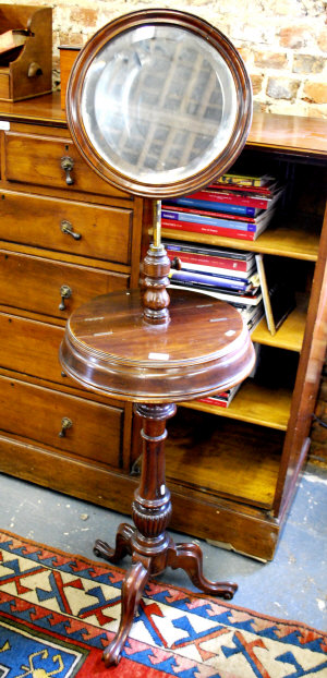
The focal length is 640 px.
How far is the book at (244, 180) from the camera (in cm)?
196.3
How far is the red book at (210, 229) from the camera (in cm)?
204.3
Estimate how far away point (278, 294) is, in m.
2.176
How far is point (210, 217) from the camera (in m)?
2.037
